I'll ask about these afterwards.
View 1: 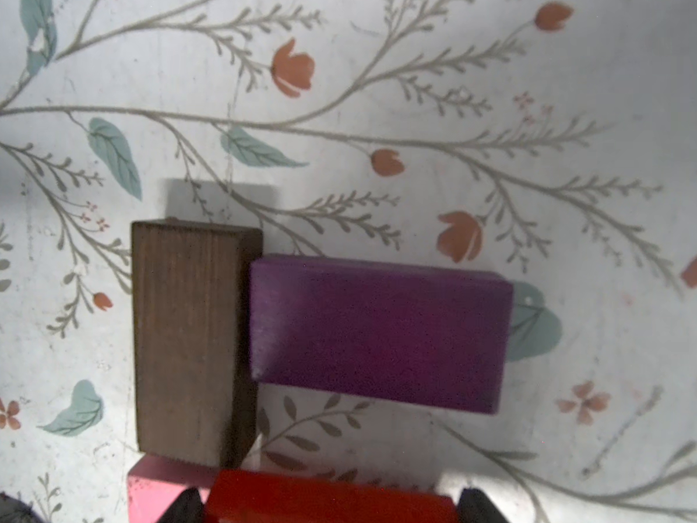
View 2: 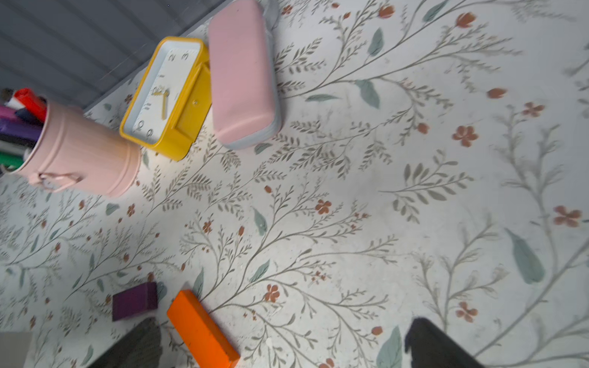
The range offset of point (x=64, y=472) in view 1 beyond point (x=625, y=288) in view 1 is 3.3 cm.
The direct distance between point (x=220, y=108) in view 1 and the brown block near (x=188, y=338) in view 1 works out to 5.5 cm.
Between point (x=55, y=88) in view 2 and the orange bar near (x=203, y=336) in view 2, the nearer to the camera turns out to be the orange bar near (x=203, y=336) in view 2.
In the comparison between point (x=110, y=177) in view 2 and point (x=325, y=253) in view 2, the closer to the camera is point (x=325, y=253) in view 2.
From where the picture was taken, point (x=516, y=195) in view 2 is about 18.8 cm away.
